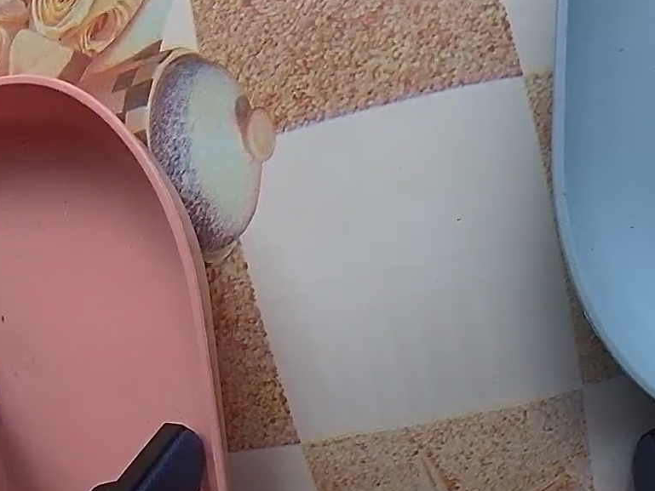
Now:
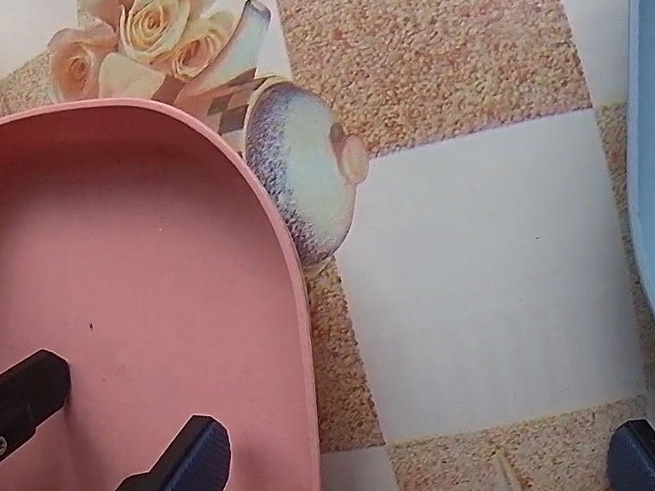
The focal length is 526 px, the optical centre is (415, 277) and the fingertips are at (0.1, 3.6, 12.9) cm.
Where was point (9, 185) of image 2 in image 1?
out of view
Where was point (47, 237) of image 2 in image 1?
out of view
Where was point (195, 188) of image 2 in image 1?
[97, 171]
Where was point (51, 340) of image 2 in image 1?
out of view
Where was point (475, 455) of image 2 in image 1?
[396, 455]
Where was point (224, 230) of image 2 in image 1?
[125, 215]
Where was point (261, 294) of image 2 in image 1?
[162, 283]
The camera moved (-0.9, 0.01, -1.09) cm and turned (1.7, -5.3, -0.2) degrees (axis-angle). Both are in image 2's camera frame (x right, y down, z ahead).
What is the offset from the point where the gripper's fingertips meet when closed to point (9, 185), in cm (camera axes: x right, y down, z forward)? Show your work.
Match in image 1: out of view, so can't triangulate
Depth ~ 13.4 cm
Right of the camera ~ -13.4 cm
Down from the camera ~ -3.0 cm
Offset = (right, down, depth) - fingertips = (-13.4, -3.0, 13.4) - (0.1, 3.6, 12.9) = (-13.5, -6.6, 0.5) cm
Between the fingers? no
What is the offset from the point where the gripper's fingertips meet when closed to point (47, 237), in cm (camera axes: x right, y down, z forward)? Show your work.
Match in image 1: out of view, so can't triangulate
Depth ~ 13.5 cm
Right of the camera ~ -11.5 cm
Down from the camera ~ -1.2 cm
Offset = (right, down, depth) - fingertips = (-11.5, -1.2, 13.5) - (0.1, 3.6, 12.9) = (-11.6, -4.8, 0.6) cm
Between the fingers? no
